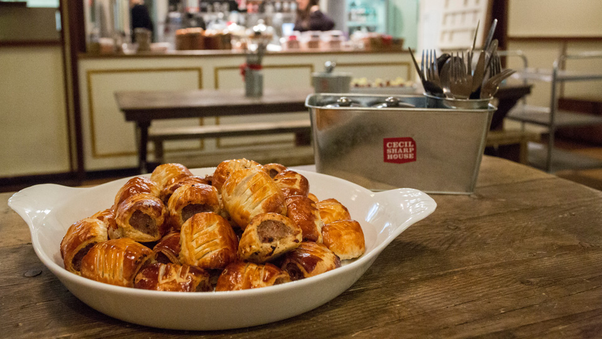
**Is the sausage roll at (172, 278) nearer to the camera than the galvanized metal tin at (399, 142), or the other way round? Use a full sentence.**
When the galvanized metal tin at (399, 142) and the sausage roll at (172, 278) are compared by distance to the camera, the closer is the sausage roll.

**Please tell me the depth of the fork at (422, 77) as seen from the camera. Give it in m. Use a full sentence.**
Relative to the camera, the fork at (422, 77) sits at a depth of 0.931 m.

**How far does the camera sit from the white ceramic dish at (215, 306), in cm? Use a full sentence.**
The estimated depth of the white ceramic dish at (215, 306) from the camera is 58.7 cm.

